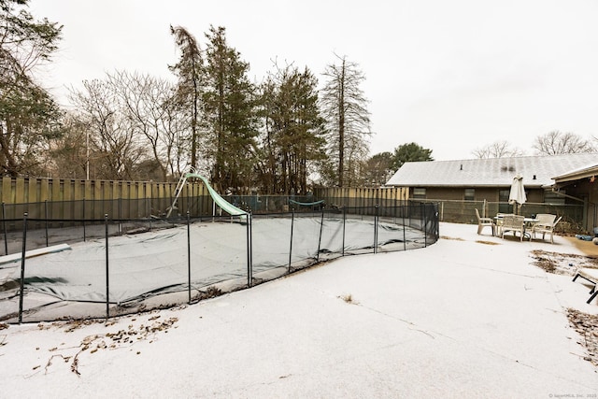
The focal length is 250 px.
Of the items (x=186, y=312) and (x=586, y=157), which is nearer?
(x=186, y=312)

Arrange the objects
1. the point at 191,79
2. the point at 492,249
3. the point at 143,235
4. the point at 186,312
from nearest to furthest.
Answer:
the point at 186,312 < the point at 143,235 < the point at 492,249 < the point at 191,79

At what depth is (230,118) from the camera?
15.8 m

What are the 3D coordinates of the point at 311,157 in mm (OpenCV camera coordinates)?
(902, -3006, 17703)

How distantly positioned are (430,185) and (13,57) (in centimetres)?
2283

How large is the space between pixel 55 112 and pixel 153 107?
8.19m

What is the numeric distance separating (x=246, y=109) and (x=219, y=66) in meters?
2.97

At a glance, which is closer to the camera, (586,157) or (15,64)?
(15,64)

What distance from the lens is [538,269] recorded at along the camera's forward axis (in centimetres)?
552

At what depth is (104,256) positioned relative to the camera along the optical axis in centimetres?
386

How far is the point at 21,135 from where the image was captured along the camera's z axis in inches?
397

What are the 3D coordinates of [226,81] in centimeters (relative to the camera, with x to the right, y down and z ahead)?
(-454, -738, 1552)

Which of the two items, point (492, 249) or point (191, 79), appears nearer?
point (492, 249)

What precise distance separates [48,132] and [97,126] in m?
7.79

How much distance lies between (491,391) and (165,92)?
2089 cm

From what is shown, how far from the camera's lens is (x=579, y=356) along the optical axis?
2.50 metres

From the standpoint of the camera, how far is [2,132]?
991cm

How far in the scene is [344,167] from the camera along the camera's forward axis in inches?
772

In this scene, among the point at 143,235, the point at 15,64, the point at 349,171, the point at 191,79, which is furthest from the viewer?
the point at 349,171

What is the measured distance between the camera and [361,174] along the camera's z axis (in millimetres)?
22172

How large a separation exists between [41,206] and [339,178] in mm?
16003

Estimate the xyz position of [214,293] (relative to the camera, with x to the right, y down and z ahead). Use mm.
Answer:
(-1409, 1572, 4125)

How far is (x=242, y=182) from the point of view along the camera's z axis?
17578 mm
